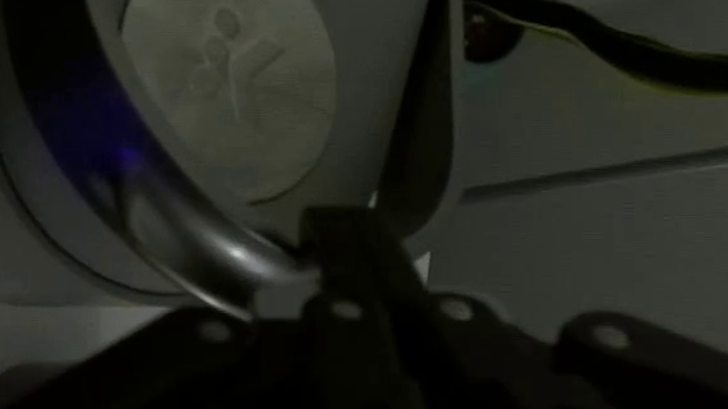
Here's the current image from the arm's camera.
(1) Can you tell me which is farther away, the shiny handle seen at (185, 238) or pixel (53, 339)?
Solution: pixel (53, 339)
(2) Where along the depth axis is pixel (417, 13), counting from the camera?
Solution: 0.266 m
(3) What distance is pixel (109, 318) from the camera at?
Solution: 0.524 m
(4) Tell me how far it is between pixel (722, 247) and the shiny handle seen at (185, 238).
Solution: 0.913 m
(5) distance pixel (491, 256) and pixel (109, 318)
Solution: 0.709 m
